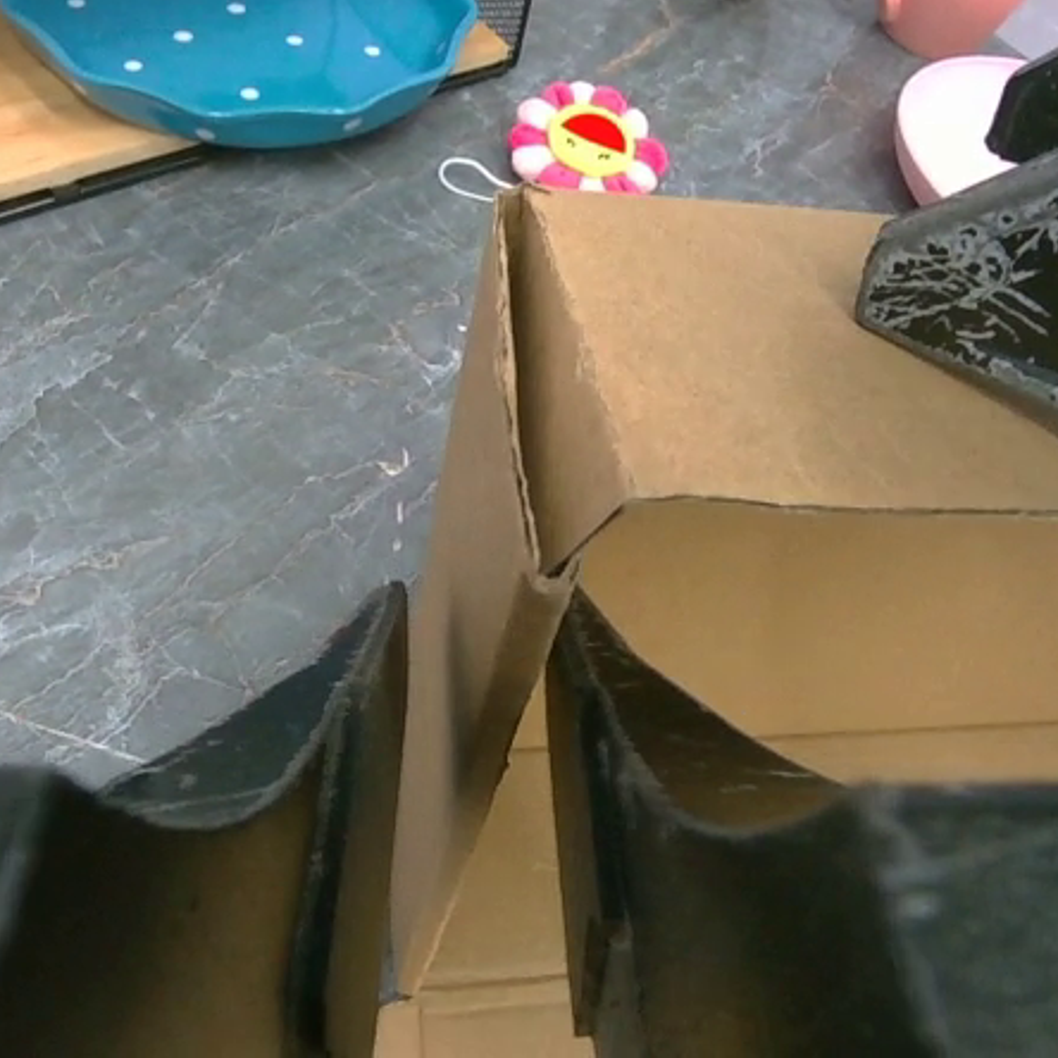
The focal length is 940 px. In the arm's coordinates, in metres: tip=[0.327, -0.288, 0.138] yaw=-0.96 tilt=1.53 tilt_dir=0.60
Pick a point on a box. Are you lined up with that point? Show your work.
Box: at (820, 456)
Spot straight below the gripper: (477, 605)
Offset right in the image: about 0.025 m
Offset up in the image: about -0.016 m (measured in the arm's xy plane; from this camera angle, the point appears above the landing spot)
Image right, in the arm's axes = (cos(yaw), sin(yaw)) = (cos(-0.96), sin(-0.96)) = (0.574, -0.819)
Image up, in the arm's axes = (-sin(yaw), cos(yaw)) = (0.819, 0.574)
Move = offset right * image right + offset up * image up = 0.025 * (0.574, -0.819) + (-0.016) * (0.819, 0.574) = (0.001, -0.030) m
Goal = tip + move = (0.327, -0.288) + (0.001, -0.030) = (0.328, -0.318) m
Length of the move = sqrt(0.001^2 + (-0.030)^2) = 0.030 m
Lined up (within 0.02 m)? 0.030 >= 0.02, so no
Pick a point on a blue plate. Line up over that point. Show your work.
Blue plate: at (249, 32)
Spot straight below the gripper: (477, 605)
Offset right in the image: about -0.086 m
Offset up in the image: about 0.318 m
Image right, in the arm's axes = (cos(yaw), sin(yaw)) = (cos(-0.96), sin(-0.96)) = (0.574, -0.819)
Image up, in the arm's axes = (-sin(yaw), cos(yaw)) = (0.819, 0.574)
Move = offset right * image right + offset up * image up = -0.086 * (0.574, -0.819) + 0.318 * (0.819, 0.574) = (0.211, 0.253) m
Goal = tip + move = (0.327, -0.288) + (0.211, 0.253) = (0.538, -0.035) m
Length of the move = sqrt(0.211^2 + 0.253^2) = 0.329 m
Lined up before moving (within 0.02 m)? 0.329 >= 0.02, so no
